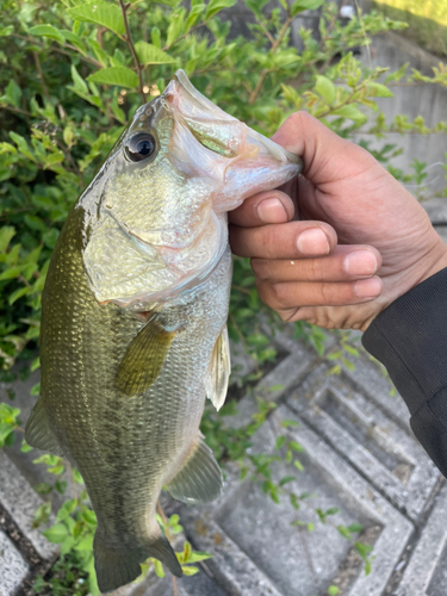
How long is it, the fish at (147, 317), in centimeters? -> 31.0 centimeters
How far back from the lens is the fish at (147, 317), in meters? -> 0.261 meters
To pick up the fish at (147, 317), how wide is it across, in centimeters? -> 11.1 centimeters
